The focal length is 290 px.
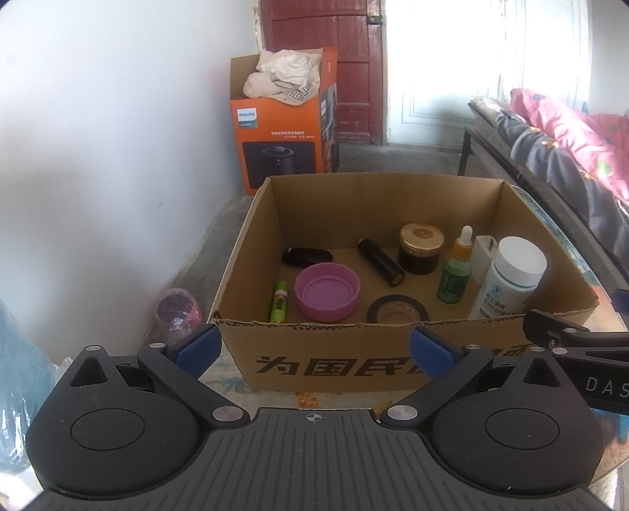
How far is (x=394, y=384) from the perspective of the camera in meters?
0.228

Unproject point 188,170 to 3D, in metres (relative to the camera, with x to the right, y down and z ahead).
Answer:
(-0.513, -0.359, 1.069)

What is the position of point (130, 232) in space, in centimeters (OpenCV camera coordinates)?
(-57.3, -8.2, 78.0)

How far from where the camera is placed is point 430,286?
13.17 inches

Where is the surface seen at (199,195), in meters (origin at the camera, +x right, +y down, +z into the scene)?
(-0.498, -0.270, 1.166)

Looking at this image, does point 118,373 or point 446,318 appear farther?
point 446,318

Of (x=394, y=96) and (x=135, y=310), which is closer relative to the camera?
(x=135, y=310)

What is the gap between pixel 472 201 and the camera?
33.6cm

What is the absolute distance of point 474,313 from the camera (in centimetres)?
26.7

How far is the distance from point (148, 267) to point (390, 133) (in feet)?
5.716

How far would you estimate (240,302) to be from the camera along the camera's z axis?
22.3cm

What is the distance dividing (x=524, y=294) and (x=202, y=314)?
0.925 metres

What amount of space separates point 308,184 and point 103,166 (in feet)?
2.190

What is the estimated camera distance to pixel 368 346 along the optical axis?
18.5 centimetres

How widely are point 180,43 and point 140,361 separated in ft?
4.079

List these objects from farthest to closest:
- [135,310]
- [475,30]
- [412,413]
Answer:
[475,30] → [135,310] → [412,413]

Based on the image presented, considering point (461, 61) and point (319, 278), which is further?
point (461, 61)

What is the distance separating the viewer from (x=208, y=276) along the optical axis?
3.500 ft

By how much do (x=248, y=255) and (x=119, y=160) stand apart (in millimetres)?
735

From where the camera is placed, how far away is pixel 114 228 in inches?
27.88

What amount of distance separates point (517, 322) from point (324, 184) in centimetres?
25.4

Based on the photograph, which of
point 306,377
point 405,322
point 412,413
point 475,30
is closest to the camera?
point 412,413

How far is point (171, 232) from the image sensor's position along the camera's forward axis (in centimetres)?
99.7
